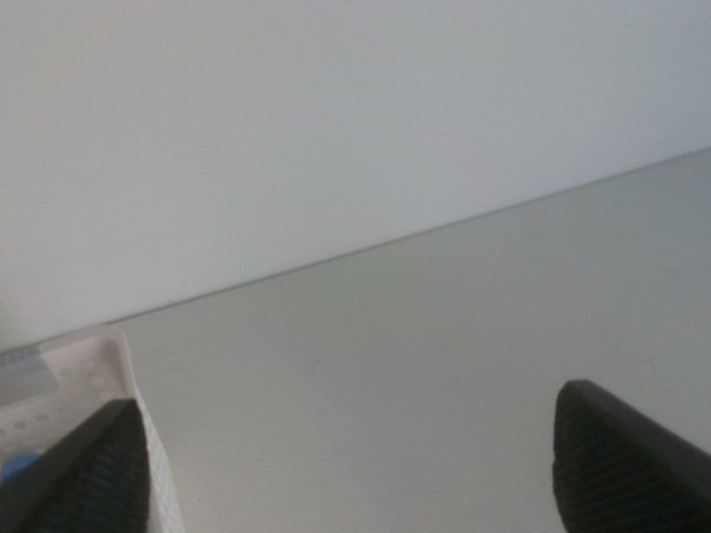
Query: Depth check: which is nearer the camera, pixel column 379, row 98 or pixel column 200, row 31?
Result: pixel column 200, row 31
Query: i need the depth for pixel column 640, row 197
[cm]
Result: 68.6
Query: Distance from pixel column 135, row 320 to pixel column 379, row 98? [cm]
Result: 32.2
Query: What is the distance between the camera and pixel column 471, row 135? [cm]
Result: 61.0
